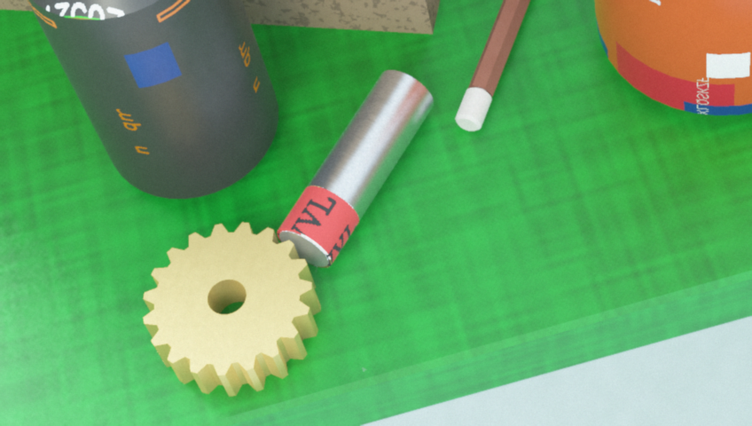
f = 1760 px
> Compute the depth of the battery near (356, 168) in camera coordinates.
58.3 centimetres
> Say which is nearer to the lens: the surface at (234, 83) or the surface at (568, 400).
the surface at (234, 83)
> Work out which of the surface at (337, 109) and the surface at (113, 42) is closer to the camera.
the surface at (113, 42)
> How much distance separates the camera from the surface at (184, 283)?
57.5 centimetres
> Does the gap between the lens and the gear near (244, 331) exceed 20 centimetres?
yes
